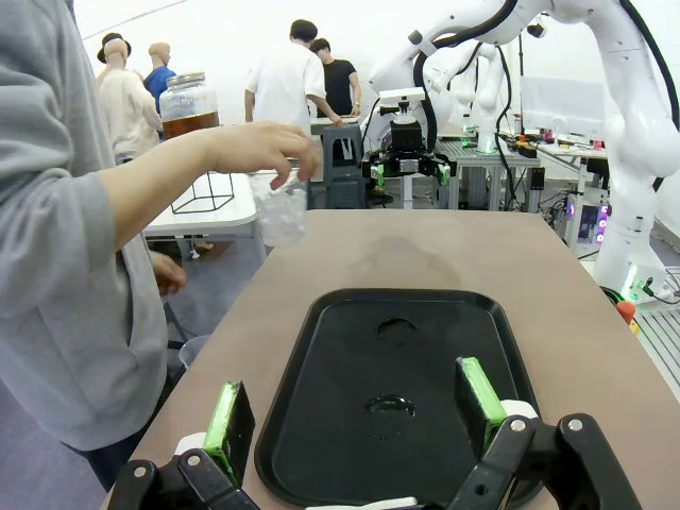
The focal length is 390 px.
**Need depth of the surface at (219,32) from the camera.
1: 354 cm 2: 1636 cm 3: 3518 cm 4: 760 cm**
1

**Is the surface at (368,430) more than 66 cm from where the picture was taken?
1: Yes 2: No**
2

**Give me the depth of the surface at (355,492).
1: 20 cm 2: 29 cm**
2

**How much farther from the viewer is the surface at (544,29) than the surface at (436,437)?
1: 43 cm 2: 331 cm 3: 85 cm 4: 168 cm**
4

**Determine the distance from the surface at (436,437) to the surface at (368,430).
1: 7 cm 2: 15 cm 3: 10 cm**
1

